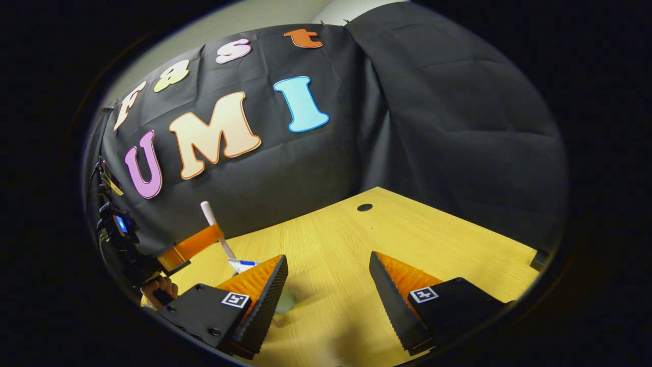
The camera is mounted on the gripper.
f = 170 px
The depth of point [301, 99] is 60.5 cm.
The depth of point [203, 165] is 52.7 cm.
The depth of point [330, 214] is 58.2 cm.
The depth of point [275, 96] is 58.3 cm.
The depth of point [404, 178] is 75.6 cm.
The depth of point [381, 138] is 71.9 cm.
